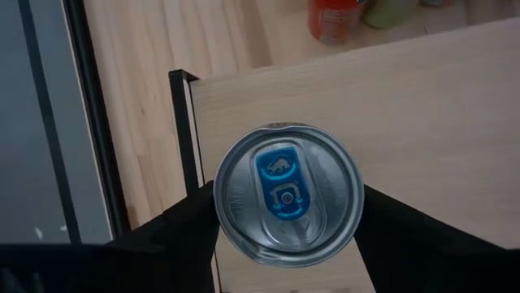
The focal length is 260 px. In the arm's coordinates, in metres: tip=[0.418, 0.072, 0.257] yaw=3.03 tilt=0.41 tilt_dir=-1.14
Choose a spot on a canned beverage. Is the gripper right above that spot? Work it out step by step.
Canned beverage: at (286, 194)
Going straight down, the gripper lands at: (286, 194)
Gap right in the image ~ 0.003 m
Gap up in the image ~ 0.004 m
Image right, in the arm's axes = (cos(yaw), sin(yaw)) = (cos(3.03), sin(3.03)) = (-0.994, 0.111)
Image up, in the arm's axes = (-sin(yaw), cos(yaw)) = (-0.111, -0.994)
Move = gap right * image right + gap up * image up = 0.003 * (-0.994, 0.111) + 0.004 * (-0.111, -0.994) = (-0.003, -0.004) m
Goal = tip + move = (0.418, 0.072) + (-0.003, -0.004) = (0.415, 0.068) m
Length of the move = sqrt((-0.003)**2 + (-0.004)**2) = 0.005 m
Lined up (within 0.02 m)? 0.005 < 0.02, so yes
